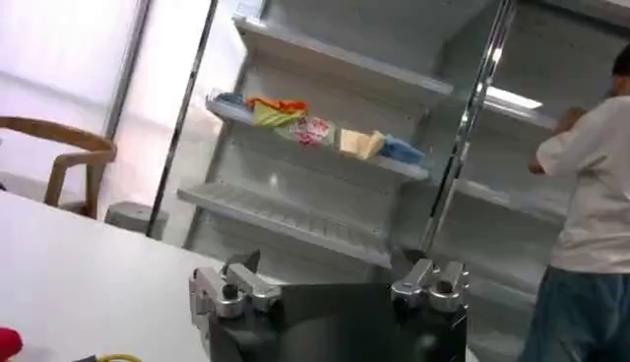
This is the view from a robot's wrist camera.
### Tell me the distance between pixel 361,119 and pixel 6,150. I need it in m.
2.00 m.

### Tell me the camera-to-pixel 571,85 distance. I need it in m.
1.16 m.

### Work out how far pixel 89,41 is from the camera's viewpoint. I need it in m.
1.83 m.

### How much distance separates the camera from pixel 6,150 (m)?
1.83 m.

